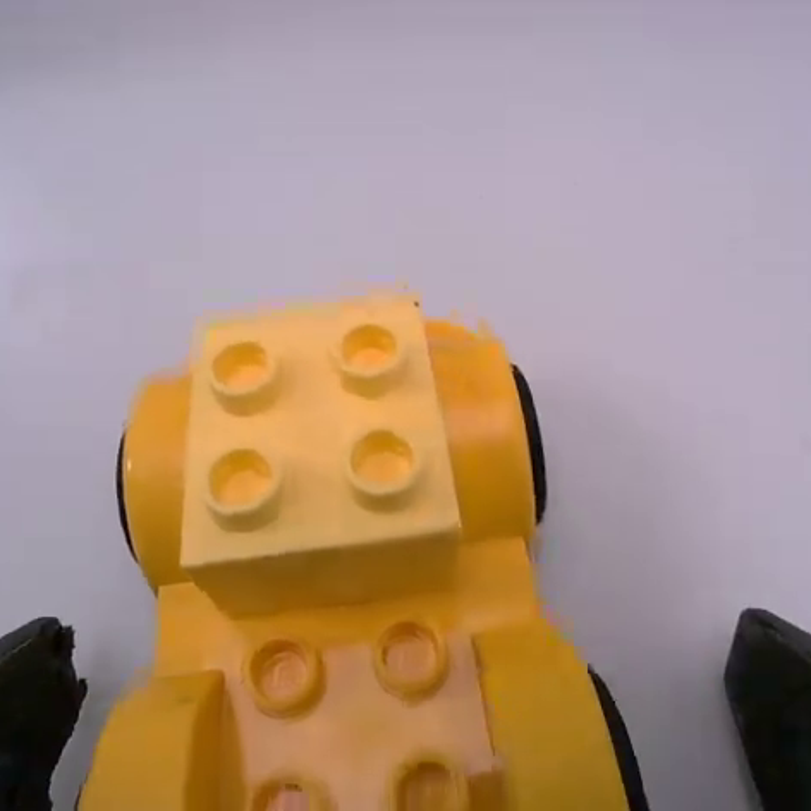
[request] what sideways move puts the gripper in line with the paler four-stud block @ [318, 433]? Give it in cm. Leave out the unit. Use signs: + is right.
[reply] -1
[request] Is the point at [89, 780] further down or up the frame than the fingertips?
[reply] down
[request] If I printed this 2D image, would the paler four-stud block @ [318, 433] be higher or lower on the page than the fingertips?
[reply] higher
